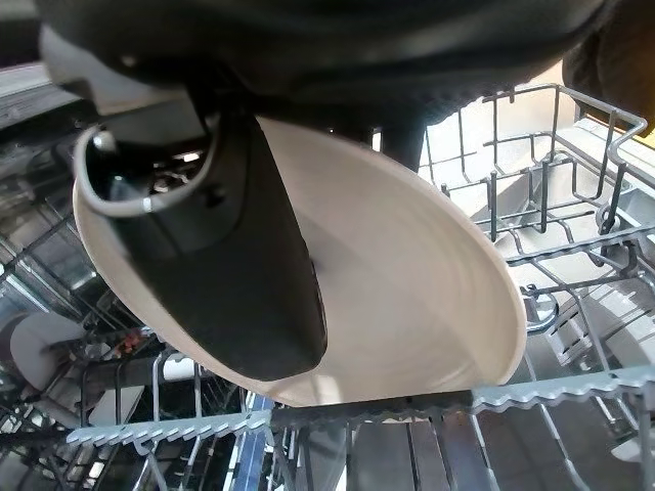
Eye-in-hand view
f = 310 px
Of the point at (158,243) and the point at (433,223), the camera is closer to the point at (158,243).
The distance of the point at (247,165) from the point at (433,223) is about 5.8 cm.
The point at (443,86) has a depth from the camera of 6.0 cm.
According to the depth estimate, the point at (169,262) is 6.8 cm from the camera.
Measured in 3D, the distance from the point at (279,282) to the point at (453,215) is 5.3 cm.
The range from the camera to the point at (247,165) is 6.1 cm.
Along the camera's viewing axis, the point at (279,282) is 8.2 cm out.
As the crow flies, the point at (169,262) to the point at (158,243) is 0.6 cm.
